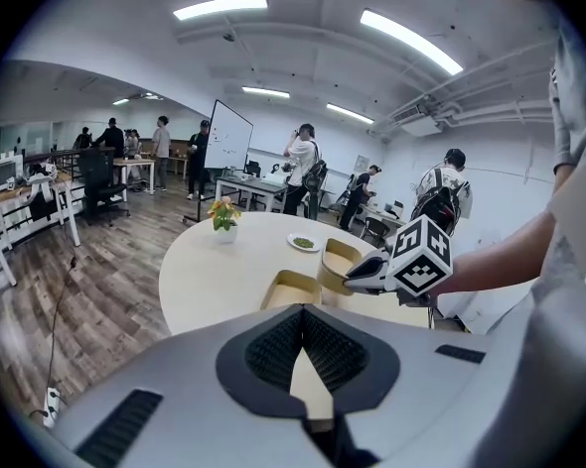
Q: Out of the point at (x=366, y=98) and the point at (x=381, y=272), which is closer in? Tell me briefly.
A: The point at (x=381, y=272), by the look of it.
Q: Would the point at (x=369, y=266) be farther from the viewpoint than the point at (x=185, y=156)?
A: No
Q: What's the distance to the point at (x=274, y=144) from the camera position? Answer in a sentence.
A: That's 4.29 meters.
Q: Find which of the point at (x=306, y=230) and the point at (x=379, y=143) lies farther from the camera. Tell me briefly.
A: the point at (x=379, y=143)
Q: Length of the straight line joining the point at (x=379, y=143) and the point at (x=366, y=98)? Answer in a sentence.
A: They're about 1.85 meters apart.
